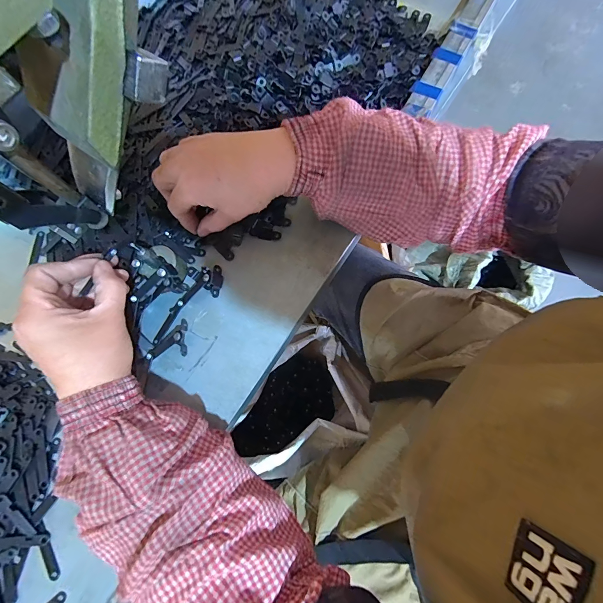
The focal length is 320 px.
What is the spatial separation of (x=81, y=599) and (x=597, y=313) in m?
0.453

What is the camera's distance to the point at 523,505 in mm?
197

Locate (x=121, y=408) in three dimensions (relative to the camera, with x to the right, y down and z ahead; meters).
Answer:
(-0.135, 0.080, 0.243)

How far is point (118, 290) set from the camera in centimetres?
26.6

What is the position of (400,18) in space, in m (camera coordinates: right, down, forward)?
(0.126, -0.362, 0.415)

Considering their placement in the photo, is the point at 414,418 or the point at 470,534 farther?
the point at 414,418

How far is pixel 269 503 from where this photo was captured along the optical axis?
275mm

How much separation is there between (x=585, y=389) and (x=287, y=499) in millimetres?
481

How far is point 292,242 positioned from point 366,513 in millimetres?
363

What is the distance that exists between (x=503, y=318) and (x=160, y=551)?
477 mm

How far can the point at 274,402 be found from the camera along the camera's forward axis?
2.805 feet

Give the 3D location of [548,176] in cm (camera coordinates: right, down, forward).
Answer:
(19.4, -9.8, 25.4)

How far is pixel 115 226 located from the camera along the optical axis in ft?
1.127

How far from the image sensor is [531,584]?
174mm

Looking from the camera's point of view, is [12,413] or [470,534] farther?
[12,413]

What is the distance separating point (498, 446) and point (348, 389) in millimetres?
377

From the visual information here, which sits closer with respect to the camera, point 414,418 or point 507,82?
point 414,418

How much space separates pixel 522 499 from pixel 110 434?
0.272 meters

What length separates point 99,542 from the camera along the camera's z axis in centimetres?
23.1

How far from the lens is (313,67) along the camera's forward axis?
372 millimetres

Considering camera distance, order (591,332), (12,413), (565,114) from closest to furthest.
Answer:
(591,332) → (12,413) → (565,114)

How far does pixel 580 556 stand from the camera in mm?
164

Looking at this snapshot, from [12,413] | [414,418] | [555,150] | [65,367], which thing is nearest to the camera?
[65,367]
